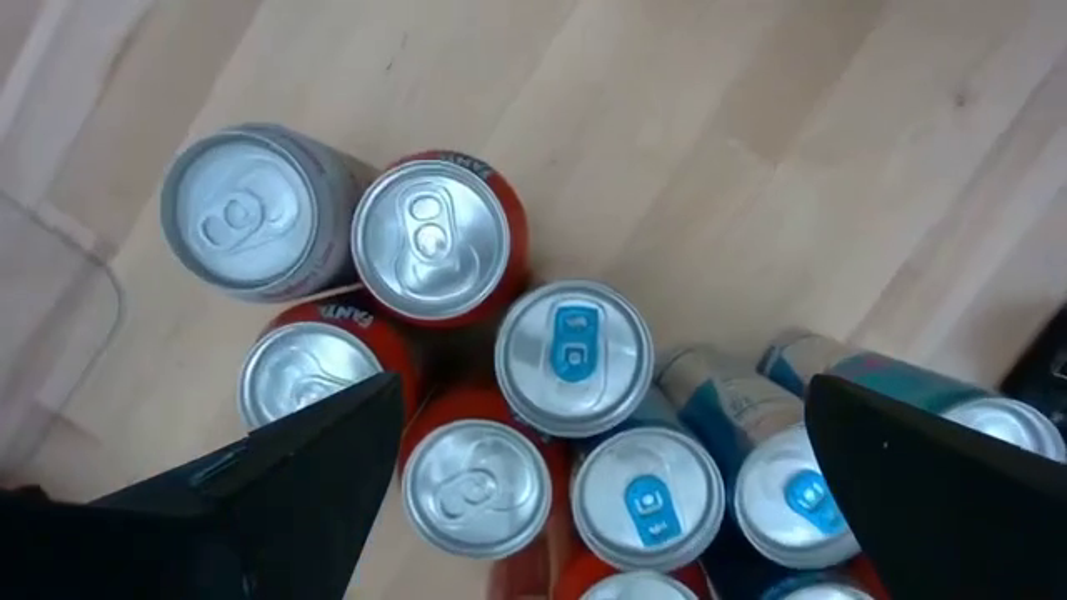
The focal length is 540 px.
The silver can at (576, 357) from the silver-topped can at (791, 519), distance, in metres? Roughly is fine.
0.10 metres
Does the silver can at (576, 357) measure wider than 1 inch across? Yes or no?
Yes
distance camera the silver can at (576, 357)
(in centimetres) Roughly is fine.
18 centimetres
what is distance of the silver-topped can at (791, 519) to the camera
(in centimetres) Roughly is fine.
19 centimetres
